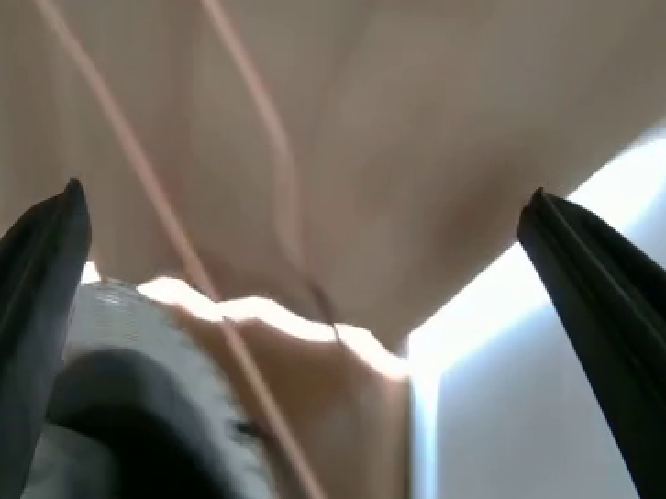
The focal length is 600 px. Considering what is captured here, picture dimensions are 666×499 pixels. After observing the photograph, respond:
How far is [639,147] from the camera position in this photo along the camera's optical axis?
66.3cm

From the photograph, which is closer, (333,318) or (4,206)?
(4,206)

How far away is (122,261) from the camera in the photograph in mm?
1098

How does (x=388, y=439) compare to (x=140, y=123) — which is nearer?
(x=140, y=123)

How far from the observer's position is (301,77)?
70.8cm

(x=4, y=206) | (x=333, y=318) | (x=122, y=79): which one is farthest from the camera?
(x=333, y=318)

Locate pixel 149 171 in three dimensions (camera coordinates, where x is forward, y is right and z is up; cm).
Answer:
(86.0, -27.5, 11.6)

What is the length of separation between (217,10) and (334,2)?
0.12 m

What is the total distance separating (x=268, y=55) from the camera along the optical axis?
67.6 cm

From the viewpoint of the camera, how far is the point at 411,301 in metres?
1.10

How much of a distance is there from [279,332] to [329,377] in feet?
0.41

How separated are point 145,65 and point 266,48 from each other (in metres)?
0.14

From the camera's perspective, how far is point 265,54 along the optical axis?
672mm

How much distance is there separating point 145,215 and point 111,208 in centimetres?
5.7

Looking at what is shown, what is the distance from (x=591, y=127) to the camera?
70.3cm

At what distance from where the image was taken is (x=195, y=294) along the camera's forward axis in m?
1.12

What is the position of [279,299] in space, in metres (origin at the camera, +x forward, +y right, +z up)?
(1.188, -0.111, -0.100)

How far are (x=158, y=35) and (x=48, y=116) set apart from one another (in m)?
0.22

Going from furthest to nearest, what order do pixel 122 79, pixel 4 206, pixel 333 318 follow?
pixel 333 318 > pixel 4 206 > pixel 122 79

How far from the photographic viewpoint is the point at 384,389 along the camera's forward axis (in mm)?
1158

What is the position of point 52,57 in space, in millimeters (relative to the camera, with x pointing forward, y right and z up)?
(652, -326, 222)

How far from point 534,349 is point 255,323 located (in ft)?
1.71
